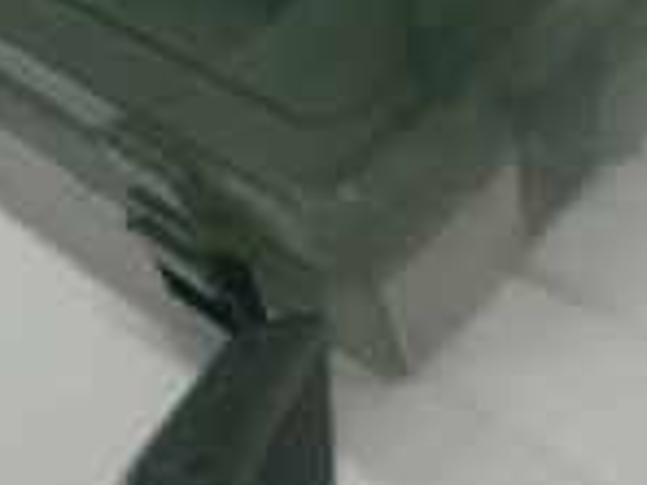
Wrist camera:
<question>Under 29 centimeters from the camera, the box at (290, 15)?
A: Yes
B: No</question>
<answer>A</answer>
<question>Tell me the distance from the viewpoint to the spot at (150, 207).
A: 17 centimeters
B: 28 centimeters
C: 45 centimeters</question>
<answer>A</answer>
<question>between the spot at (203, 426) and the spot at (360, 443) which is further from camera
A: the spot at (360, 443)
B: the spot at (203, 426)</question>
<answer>A</answer>
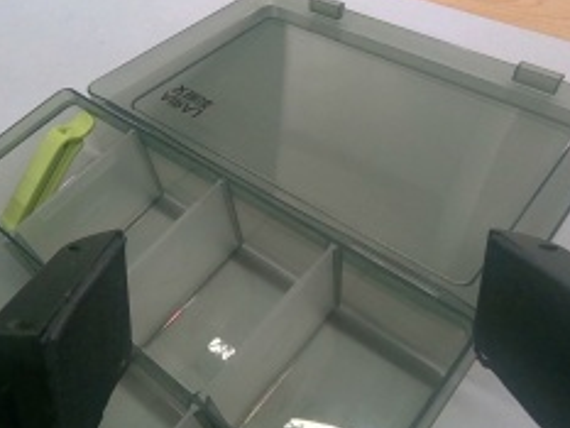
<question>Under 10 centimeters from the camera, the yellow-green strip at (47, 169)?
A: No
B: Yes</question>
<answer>A</answer>
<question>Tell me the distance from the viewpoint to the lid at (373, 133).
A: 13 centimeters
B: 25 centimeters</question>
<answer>B</answer>
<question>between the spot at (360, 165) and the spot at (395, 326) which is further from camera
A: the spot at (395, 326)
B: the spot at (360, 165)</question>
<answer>B</answer>
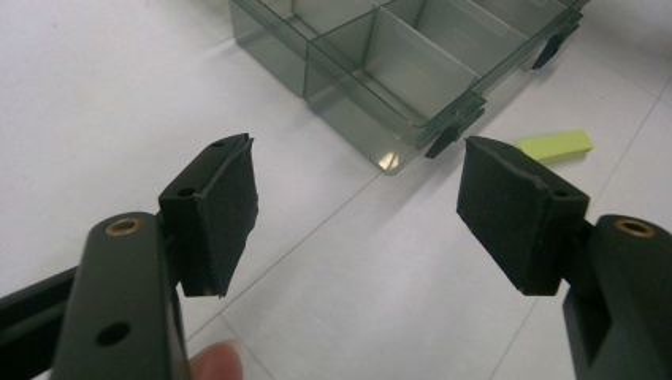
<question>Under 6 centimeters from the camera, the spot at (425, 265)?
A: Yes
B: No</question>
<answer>B</answer>
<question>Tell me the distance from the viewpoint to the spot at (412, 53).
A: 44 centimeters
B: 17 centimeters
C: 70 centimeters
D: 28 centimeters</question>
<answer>B</answer>
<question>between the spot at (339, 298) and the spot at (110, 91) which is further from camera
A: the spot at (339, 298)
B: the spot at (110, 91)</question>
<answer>B</answer>
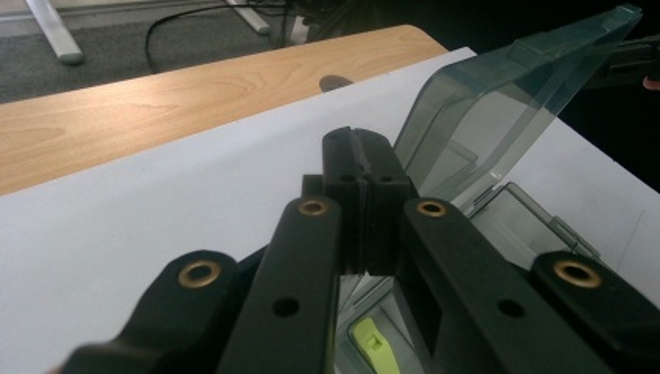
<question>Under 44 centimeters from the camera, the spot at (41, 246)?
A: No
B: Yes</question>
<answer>B</answer>
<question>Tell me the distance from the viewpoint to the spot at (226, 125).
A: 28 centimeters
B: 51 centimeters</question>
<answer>A</answer>
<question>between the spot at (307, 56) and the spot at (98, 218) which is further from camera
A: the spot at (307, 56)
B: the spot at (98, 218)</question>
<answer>A</answer>
